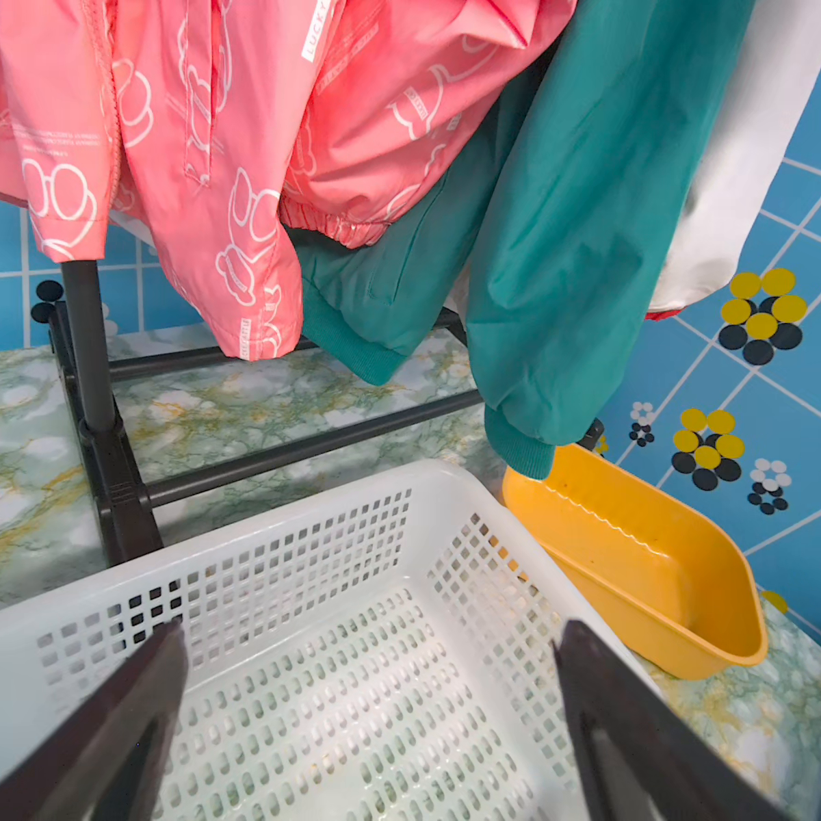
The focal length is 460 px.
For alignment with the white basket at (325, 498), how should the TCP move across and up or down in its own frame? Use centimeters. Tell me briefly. Shift 2.6 centimeters left and 12.3 centimeters down.
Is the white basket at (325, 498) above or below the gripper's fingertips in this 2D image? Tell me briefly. In the 2D image, the white basket at (325, 498) is above the gripper's fingertips.
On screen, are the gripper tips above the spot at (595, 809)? Yes.
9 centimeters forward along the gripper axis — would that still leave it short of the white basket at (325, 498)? yes
